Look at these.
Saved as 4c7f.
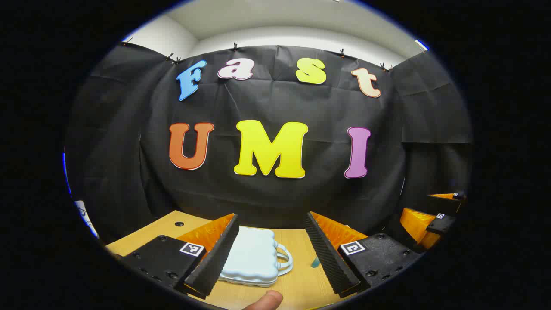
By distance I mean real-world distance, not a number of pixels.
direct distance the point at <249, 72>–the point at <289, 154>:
58.1 cm
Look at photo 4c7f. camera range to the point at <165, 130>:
63.6 cm
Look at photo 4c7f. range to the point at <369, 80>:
59.5 cm
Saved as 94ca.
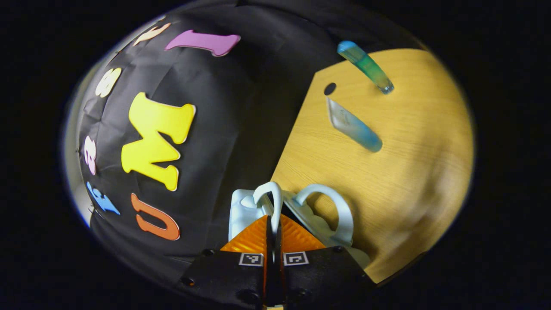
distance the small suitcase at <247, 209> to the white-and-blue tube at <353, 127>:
18.4 cm
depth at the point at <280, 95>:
43.0 cm
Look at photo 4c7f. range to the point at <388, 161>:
57.9 cm
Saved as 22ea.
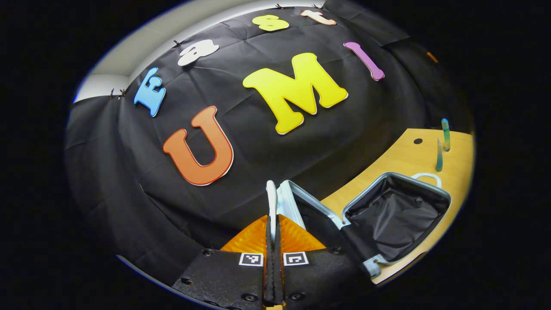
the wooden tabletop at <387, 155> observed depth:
48.4 cm
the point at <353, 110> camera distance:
45.9 cm
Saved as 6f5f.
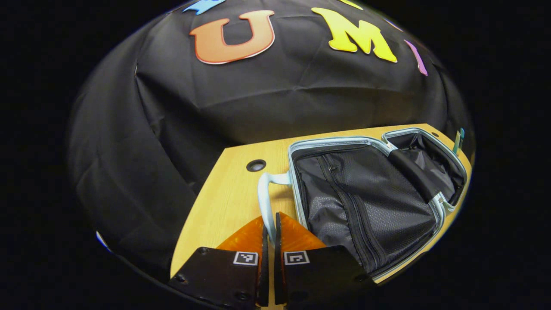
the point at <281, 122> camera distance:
41.9 cm
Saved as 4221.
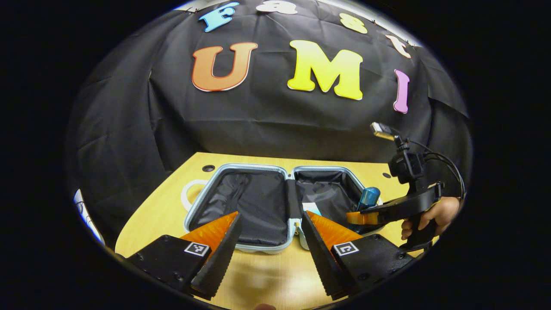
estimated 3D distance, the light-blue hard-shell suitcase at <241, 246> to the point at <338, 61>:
77.7 cm
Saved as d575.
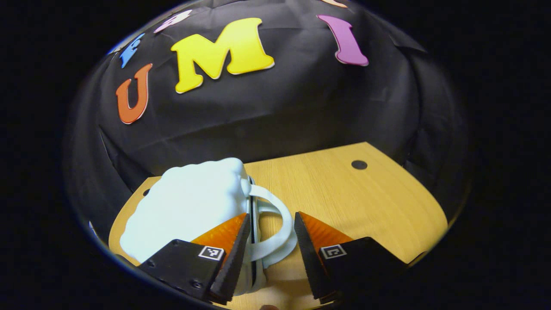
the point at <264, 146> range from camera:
47.5 cm
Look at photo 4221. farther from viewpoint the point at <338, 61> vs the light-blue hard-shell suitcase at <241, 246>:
the point at <338, 61>
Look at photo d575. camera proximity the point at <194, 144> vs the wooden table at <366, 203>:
the wooden table at <366, 203>
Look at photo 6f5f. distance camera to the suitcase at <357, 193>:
17.7 cm
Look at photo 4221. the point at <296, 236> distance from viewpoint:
26.1 cm
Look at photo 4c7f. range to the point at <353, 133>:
62.2 cm
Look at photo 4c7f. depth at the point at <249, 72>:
63.9 cm
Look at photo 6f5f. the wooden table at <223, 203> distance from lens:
22.5 cm
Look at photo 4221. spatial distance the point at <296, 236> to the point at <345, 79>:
67.3 cm
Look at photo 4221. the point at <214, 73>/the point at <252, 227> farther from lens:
the point at <214, 73>
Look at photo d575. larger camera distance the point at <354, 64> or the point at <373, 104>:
the point at <373, 104>
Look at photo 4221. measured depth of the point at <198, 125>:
54.0 cm
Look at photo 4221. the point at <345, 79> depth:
44.8 cm
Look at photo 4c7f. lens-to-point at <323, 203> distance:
63.9 cm
